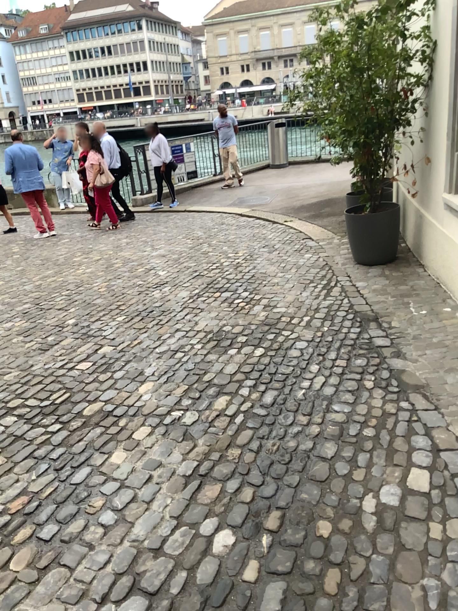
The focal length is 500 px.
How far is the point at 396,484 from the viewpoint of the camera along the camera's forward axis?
7.02ft

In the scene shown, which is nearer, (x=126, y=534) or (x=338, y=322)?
(x=126, y=534)

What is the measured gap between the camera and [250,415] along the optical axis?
9.03 feet

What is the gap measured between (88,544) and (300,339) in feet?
6.80

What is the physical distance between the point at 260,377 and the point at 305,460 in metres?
0.86

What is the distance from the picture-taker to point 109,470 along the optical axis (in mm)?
2391

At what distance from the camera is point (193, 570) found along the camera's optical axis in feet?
5.99

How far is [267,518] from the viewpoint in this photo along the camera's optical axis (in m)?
2.03

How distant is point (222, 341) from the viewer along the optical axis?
3684 millimetres

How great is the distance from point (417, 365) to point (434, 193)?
1.89 m

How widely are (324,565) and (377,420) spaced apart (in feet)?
3.17

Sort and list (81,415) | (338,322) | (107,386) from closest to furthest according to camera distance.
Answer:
(81,415), (107,386), (338,322)

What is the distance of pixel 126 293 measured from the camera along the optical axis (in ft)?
16.2

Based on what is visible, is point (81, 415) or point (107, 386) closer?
point (81, 415)

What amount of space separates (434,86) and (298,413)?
301 centimetres

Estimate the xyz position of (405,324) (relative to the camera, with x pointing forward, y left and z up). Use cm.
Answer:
(365, -129, -19)

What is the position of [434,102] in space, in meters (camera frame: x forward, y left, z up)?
(4.14, -1.69, 1.61)

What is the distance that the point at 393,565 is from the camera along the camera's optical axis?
177 cm

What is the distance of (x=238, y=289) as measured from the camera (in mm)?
4727

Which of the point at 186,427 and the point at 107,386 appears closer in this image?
the point at 186,427

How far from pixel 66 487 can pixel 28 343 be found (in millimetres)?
1918

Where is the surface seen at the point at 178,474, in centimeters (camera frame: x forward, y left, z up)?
(232, 23, -81)

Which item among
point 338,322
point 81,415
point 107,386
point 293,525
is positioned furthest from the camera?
point 338,322
